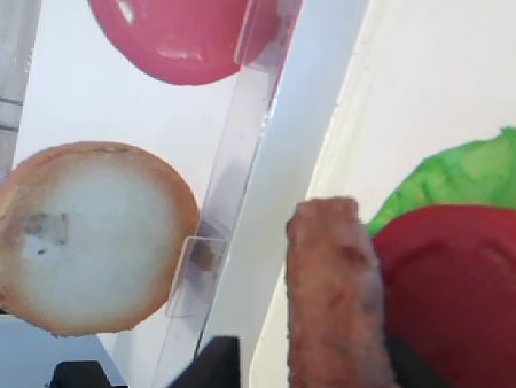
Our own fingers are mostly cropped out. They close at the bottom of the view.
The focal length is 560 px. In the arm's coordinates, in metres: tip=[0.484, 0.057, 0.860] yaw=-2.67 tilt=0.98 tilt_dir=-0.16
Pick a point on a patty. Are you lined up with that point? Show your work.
Patty: at (337, 380)
Spot straight below the gripper: (483, 363)
Gap right in the picture: about 0.026 m, ignoring height (the point only appears left of the landing spot because of the viewpoint)
Gap up in the picture: about 0.001 m
Picture right, in the arm's axes = (cos(yaw), sin(yaw)) = (cos(-2.67), sin(-2.67)) = (-0.891, -0.454)
Picture up, in the arm's axes = (-sin(yaw), cos(yaw)) = (0.454, -0.891)
Move = gap right * picture right + gap up * picture up = 0.026 * (-0.891, -0.454) + 0.001 * (0.454, -0.891) = (-0.023, -0.013) m
Goal = tip + move = (0.484, 0.057) + (-0.023, -0.013) = (0.461, 0.044) m
Length of the move = sqrt((-0.023)^2 + (-0.013)^2) = 0.026 m
Lined up (within 0.02 m)? 0.026 >= 0.02, so no
